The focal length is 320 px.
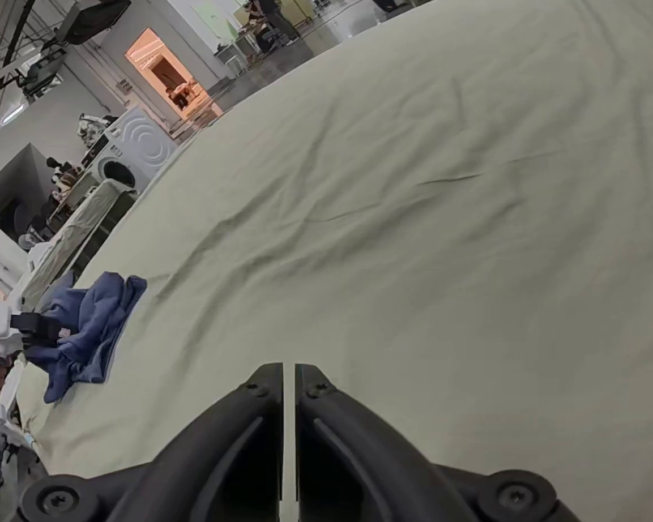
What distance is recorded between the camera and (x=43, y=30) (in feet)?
12.35

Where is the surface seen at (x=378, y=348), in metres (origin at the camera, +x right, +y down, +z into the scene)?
(0.032, 0.054, 0.194)

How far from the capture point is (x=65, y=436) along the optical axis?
0.30 meters

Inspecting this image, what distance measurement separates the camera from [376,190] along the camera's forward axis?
0.29m

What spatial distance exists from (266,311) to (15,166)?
7.99m

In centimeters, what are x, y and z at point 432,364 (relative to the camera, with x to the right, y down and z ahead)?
(6.0, 5.8, 17.0)

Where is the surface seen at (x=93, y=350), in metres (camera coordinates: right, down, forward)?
(-0.347, 0.145, 0.391)

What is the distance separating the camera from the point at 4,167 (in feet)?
13.22

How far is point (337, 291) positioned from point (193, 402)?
0.15 meters

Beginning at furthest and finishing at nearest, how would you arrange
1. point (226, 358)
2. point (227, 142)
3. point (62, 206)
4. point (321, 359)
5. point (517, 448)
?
point (62, 206) → point (227, 142) → point (226, 358) → point (321, 359) → point (517, 448)

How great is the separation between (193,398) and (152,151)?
9.242 feet

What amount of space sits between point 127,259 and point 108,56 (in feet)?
27.64

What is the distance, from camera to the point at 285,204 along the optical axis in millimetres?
360

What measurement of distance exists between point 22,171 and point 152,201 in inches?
302.76

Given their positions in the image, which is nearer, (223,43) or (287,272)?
(287,272)

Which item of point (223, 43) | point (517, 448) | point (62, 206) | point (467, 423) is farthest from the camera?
point (223, 43)

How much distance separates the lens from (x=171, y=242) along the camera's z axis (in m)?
0.49

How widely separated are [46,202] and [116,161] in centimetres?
541.2

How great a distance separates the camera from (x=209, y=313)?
0.31m

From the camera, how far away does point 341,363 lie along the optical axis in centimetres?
20.0

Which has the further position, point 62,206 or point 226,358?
point 62,206

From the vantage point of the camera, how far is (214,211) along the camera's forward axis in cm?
46.7

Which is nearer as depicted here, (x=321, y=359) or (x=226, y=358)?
(x=321, y=359)
